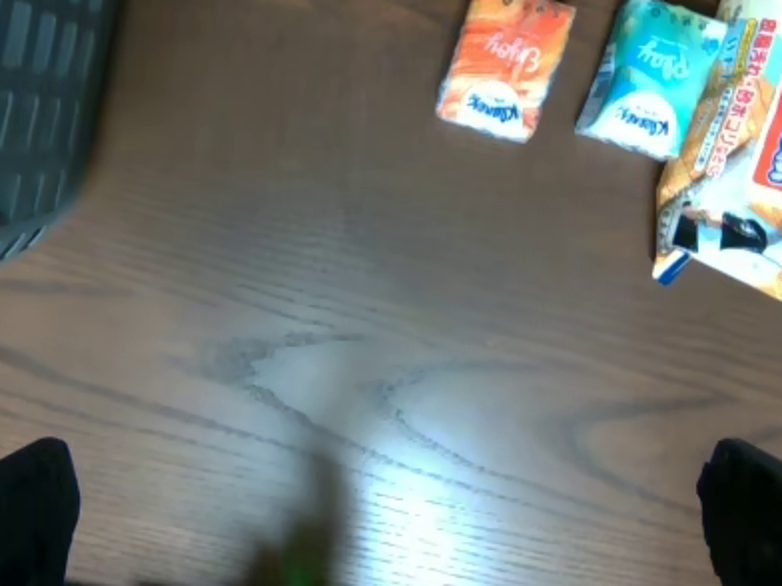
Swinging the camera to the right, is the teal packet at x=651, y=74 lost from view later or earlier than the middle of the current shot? Later
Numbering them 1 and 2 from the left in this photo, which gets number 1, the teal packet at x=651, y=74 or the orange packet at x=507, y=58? The orange packet
